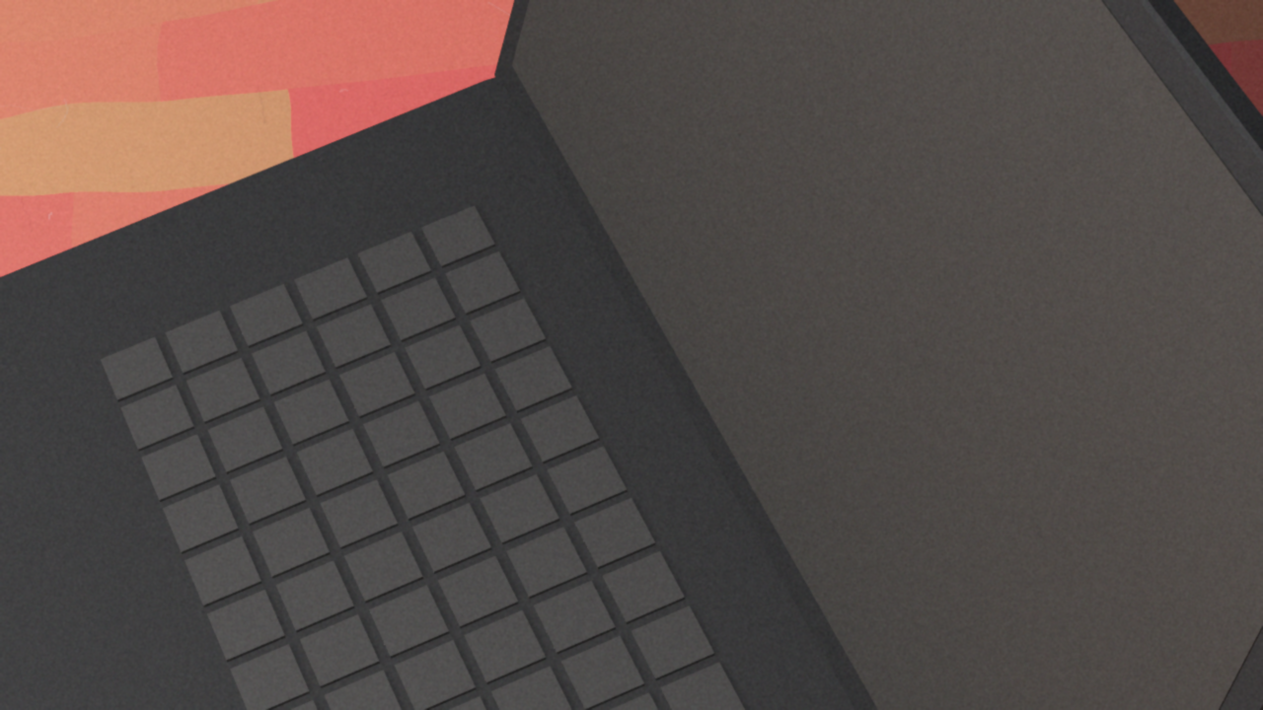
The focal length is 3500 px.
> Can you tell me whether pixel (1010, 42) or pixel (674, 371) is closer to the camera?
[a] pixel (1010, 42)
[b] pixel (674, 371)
a
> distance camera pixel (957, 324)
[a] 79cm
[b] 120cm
a
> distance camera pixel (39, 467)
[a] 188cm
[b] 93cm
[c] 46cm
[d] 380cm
b
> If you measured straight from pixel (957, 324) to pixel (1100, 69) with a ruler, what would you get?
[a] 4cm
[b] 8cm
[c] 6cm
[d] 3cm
b
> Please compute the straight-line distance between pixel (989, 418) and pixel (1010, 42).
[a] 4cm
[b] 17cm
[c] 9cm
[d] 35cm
c
